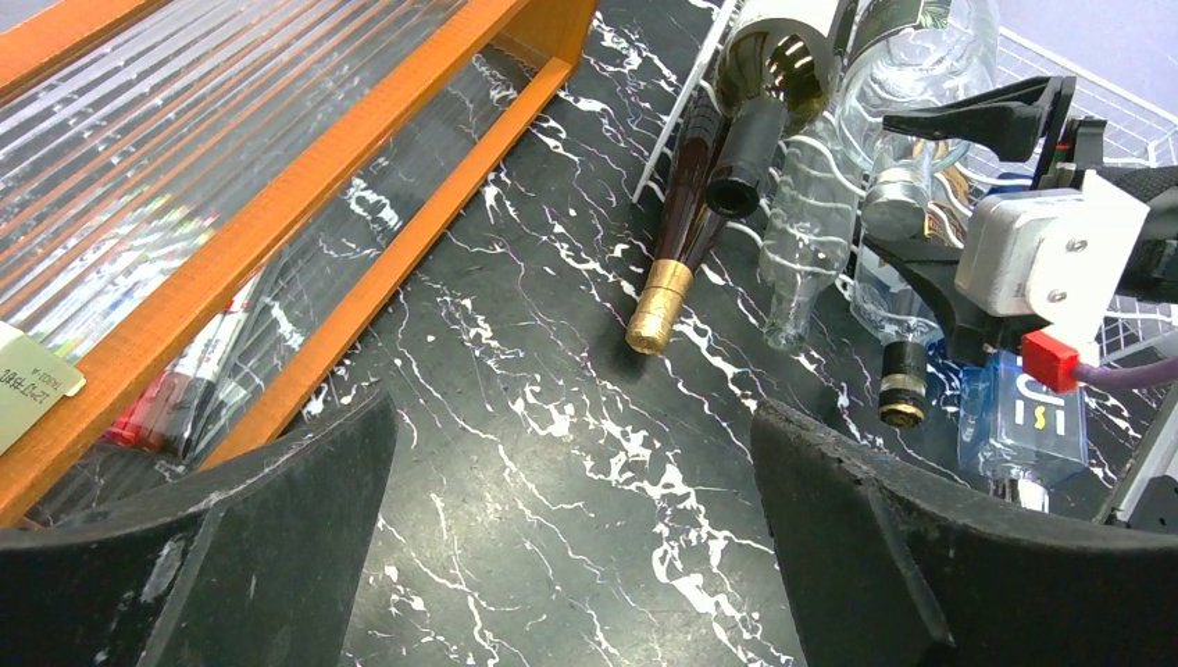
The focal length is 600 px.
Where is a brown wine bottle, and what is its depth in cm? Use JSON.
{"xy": [689, 229], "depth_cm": 42.9}
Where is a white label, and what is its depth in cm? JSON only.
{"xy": [38, 378], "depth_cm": 17.6}
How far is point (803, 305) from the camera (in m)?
0.428
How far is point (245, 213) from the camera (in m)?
0.233
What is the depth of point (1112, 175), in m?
0.255
